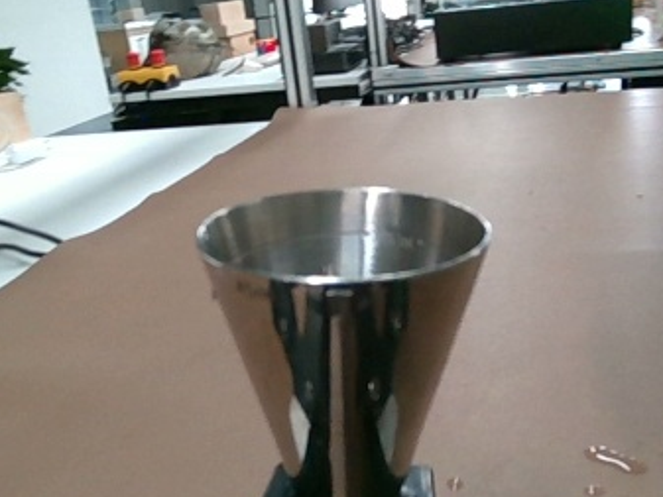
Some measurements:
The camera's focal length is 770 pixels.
Input: Hey, which is nearer the camera, point [542, 124] or point [410, 423]?
Output: That would be point [410, 423].
